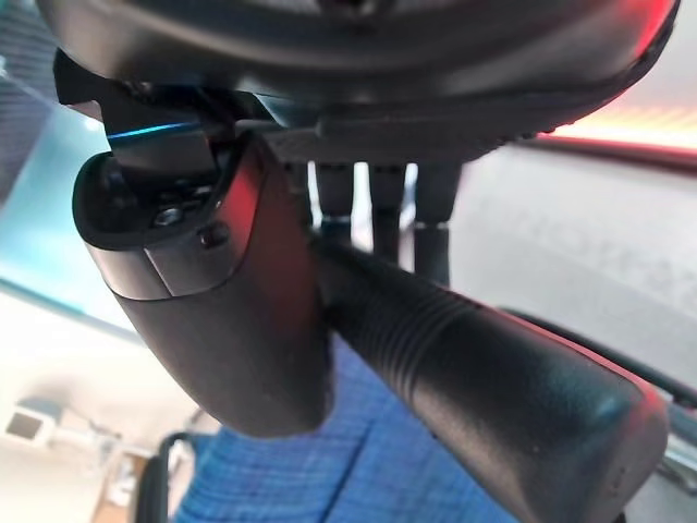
Q1. Estimate depth: the spot at pixel (365, 133).
A: 1.9 centimetres
B: 1.1 centimetres
C: 3.5 centimetres
D: 6.3 centimetres
A1. D

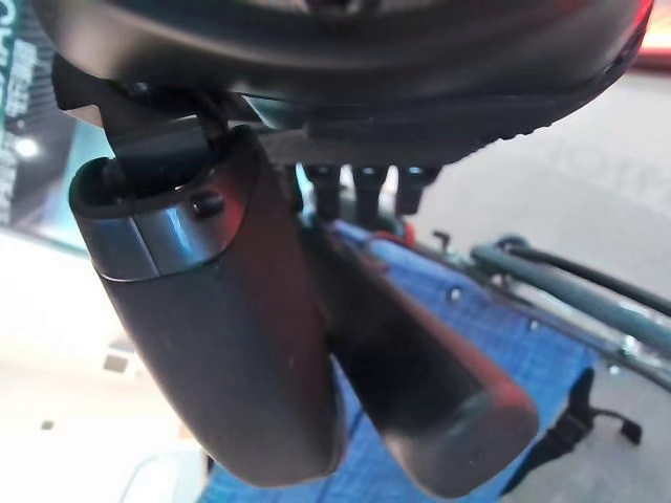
Q2. Estimate depth: the spot at pixel (280, 258).
A: 13.8 centimetres
B: 6.5 centimetres
A2. B

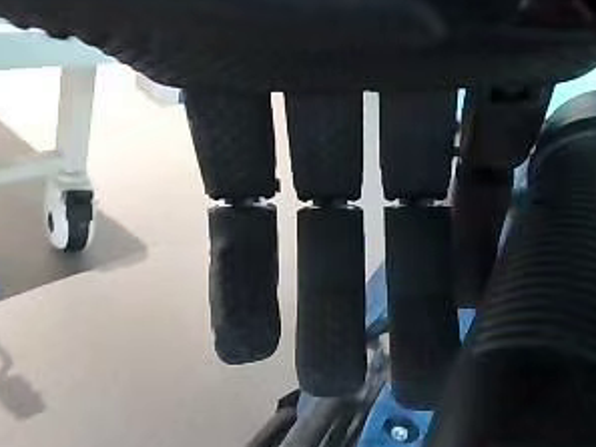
Q3. Estimate depth: the spot at pixel (302, 131).
A: 3.5 centimetres
B: 19.8 centimetres
C: 6.3 centimetres
D: 11.2 centimetres
A3. D

